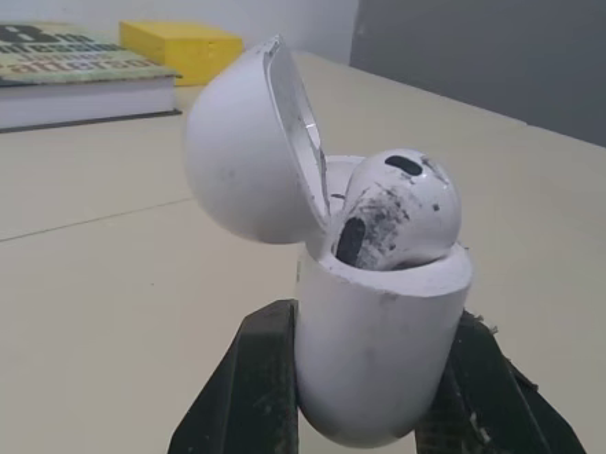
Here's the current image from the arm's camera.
Operator: If a finger tracing straight across the picture must touch the lid before the earbud at (400,213), does it start from the left or right?
Robot: left
Operator: If you average the pixel positions of the earbud at (400,213) and the lid, is the result to the left or right of the lid?
Robot: right
